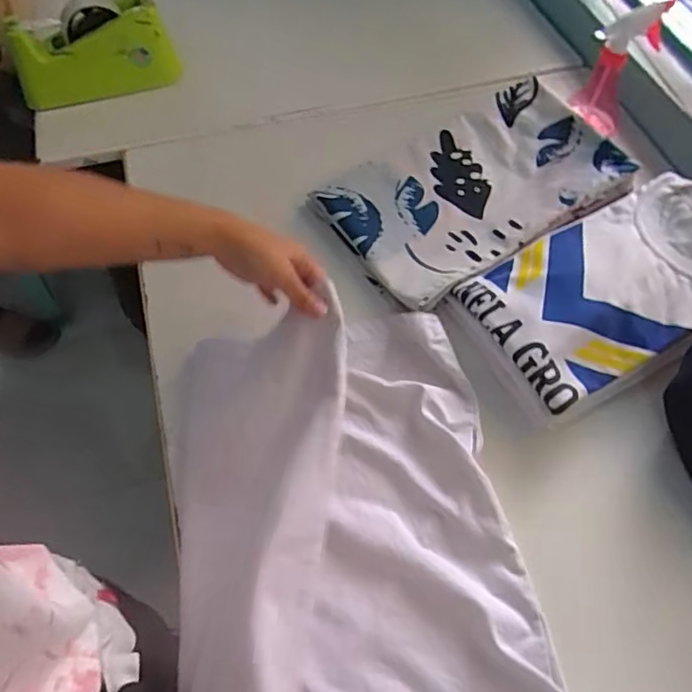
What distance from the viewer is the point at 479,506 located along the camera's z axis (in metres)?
0.52

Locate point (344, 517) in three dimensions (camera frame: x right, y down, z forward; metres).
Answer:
(-0.001, 0.147, 0.512)

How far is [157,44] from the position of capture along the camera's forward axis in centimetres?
77.3

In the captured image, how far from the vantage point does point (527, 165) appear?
728 mm

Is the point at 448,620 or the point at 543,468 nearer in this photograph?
the point at 448,620

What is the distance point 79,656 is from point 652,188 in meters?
0.69

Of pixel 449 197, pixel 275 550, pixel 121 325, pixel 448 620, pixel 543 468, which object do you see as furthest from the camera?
pixel 121 325

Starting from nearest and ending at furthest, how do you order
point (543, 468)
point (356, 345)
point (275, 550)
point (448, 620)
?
1. point (275, 550)
2. point (448, 620)
3. point (543, 468)
4. point (356, 345)

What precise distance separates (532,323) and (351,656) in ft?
1.09

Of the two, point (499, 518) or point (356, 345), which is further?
point (356, 345)

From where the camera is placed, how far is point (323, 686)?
17.81 inches

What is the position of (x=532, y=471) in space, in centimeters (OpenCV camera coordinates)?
(17.7, 11.9, 55.6)

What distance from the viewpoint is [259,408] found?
0.54m

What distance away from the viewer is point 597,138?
0.72 metres

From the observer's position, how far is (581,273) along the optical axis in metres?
0.59

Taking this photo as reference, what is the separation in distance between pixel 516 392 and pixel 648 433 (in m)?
0.14

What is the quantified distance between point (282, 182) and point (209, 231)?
0.39 meters

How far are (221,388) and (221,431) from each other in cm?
4.8

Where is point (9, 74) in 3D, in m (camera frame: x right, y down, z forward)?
(-0.520, -0.421, 0.907)

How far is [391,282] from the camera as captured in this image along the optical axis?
0.63 m

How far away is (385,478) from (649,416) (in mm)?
267

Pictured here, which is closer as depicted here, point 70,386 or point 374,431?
point 374,431

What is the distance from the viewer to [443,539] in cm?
51.4
